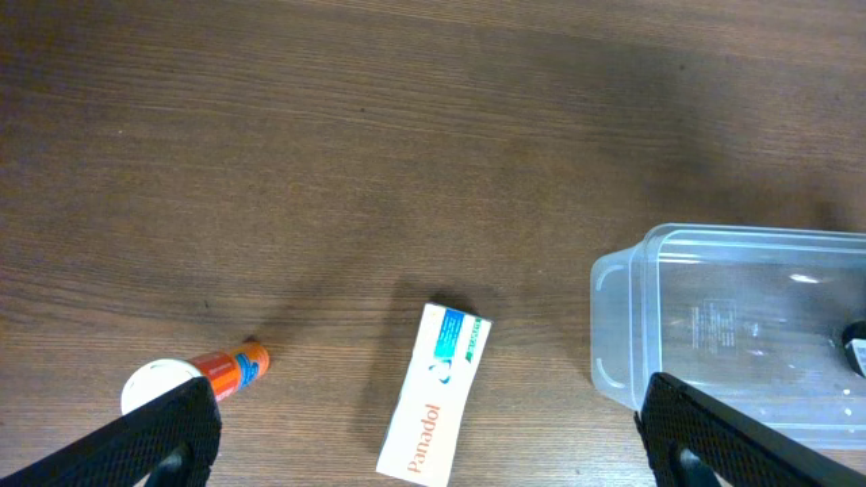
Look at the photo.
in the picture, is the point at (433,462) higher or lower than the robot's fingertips lower
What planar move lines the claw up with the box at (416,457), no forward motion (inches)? 0.5 in left, 7.5 in down
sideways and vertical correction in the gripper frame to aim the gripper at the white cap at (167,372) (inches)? 4.6 in left, 2.5 in down
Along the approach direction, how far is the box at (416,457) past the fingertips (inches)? about 5.3 in
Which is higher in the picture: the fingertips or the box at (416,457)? the fingertips
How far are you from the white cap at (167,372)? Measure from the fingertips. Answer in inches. about 6.0 in
